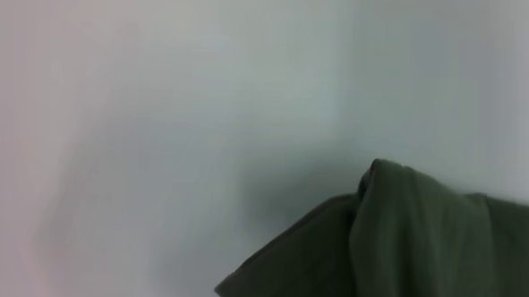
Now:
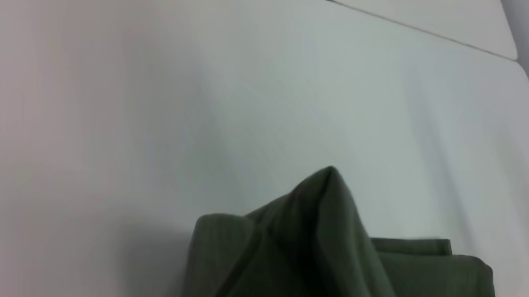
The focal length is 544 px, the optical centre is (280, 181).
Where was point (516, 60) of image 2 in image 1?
out of view
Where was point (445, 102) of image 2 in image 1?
out of view
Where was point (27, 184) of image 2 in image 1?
[406, 62]
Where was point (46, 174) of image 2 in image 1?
[422, 56]
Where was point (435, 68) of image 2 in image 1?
out of view
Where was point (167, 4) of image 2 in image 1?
out of view
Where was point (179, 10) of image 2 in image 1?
out of view
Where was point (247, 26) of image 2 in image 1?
out of view
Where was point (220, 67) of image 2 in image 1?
out of view
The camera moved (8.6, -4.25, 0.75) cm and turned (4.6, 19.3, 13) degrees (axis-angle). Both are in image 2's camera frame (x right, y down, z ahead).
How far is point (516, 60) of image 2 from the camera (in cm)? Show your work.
In image 1: out of view, so can't triangulate
Depth by eye ≈ 87.4 cm
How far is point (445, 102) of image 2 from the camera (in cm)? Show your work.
In image 1: out of view, so can't triangulate
Depth by eye ≈ 63.8 cm
